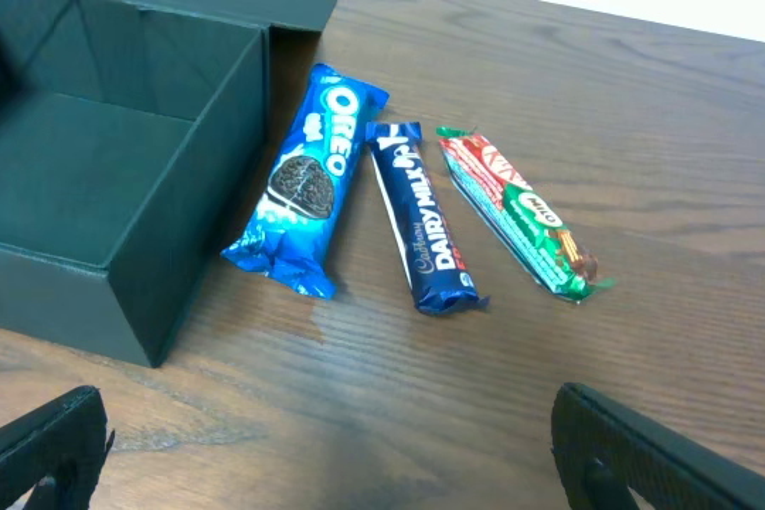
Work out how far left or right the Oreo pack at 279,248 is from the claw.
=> Centering the tool tip on the Oreo pack at 279,248 calls for a sideways translation of 0.021 m left.
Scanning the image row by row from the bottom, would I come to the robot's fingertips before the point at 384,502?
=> No.
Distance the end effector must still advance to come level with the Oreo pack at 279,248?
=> The along-axis distance from the fingertips to the Oreo pack at 279,248 works out to 0.129 m.
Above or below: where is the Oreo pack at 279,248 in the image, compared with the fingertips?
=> In the image, the Oreo pack at 279,248 is above the fingertips.
